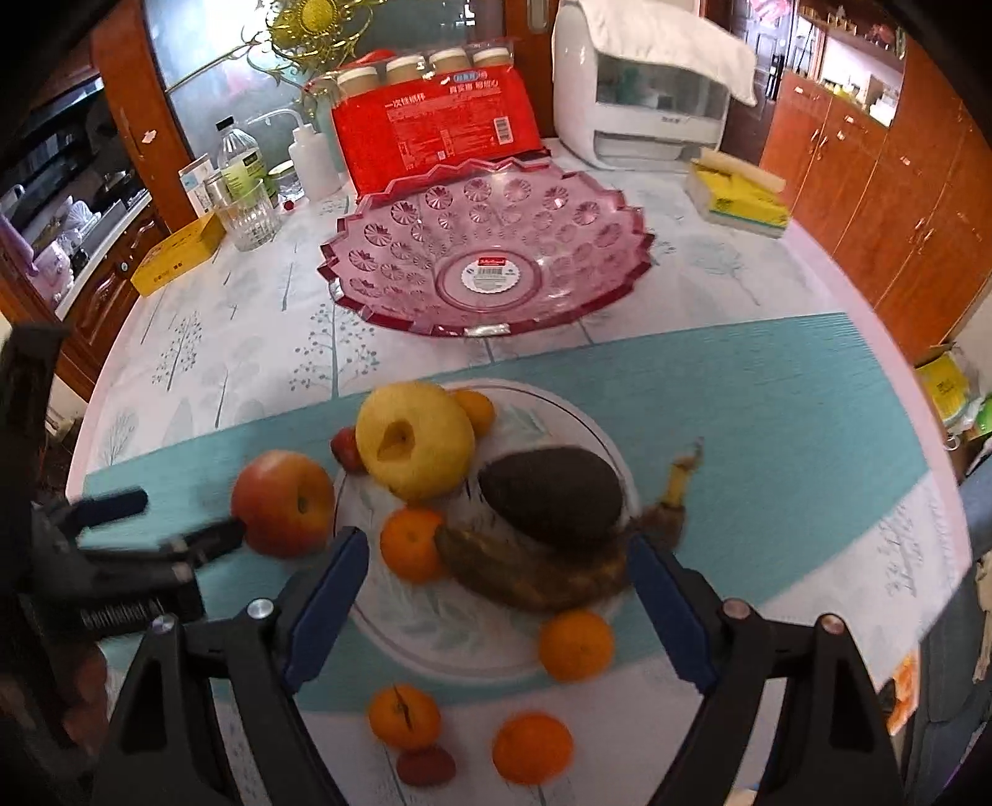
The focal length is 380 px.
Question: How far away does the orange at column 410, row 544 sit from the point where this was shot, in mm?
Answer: 192 millimeters

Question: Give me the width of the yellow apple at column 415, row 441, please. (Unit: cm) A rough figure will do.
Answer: 7 centimeters

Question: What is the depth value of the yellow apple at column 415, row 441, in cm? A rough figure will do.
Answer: 20 centimeters

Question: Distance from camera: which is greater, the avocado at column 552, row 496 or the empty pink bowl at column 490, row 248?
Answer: the empty pink bowl

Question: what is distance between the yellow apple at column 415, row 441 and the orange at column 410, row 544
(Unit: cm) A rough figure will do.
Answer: 5 centimeters

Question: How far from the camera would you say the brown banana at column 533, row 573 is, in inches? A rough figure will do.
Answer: 7 inches

